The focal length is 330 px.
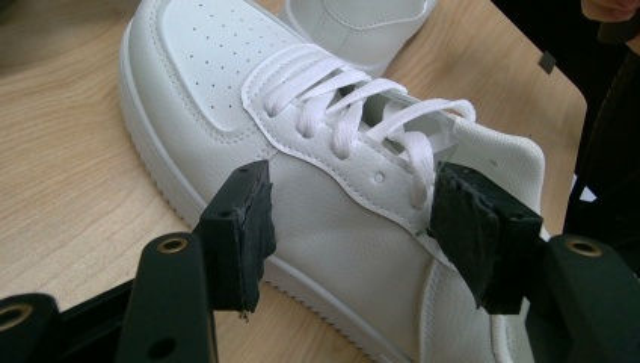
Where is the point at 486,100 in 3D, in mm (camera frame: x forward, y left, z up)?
(330, -169, 82)

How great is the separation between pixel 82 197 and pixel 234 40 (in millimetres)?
100

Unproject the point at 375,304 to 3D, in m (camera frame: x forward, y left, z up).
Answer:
(0.132, -0.022, -0.050)

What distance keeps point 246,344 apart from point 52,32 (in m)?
0.191

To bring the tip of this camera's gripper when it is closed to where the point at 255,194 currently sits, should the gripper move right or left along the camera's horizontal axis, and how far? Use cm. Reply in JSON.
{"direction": "left", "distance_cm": 2.7}

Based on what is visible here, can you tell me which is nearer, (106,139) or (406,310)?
(406,310)

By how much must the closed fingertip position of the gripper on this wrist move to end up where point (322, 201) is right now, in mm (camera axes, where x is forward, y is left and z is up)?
(15, 9, -6)

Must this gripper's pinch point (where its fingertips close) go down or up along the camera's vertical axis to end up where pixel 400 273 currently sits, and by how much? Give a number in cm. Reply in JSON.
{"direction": "down", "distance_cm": 3.1}

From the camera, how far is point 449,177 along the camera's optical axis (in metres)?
0.090

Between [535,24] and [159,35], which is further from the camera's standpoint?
[535,24]

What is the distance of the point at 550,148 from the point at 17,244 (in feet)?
1.408

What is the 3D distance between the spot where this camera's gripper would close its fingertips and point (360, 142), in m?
0.019

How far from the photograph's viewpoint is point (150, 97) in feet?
0.461

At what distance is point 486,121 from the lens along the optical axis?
31.5 centimetres

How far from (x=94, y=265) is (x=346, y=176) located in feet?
0.380

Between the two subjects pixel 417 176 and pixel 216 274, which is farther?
pixel 417 176

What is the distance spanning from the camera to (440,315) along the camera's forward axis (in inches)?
4.04

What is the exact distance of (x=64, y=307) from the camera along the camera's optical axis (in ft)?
0.429

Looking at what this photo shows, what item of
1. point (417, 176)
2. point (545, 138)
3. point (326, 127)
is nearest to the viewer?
point (417, 176)

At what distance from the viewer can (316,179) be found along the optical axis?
0.411 ft

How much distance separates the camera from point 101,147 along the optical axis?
16.1 centimetres

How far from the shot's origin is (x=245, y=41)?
146 millimetres

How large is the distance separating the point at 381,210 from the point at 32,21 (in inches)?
8.08

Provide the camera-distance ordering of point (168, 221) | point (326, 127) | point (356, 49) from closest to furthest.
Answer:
point (326, 127) < point (168, 221) < point (356, 49)

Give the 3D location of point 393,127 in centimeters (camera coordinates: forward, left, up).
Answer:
(10.8, -2.4, 1.8)

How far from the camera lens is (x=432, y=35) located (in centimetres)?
33.8

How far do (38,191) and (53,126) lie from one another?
3.4cm
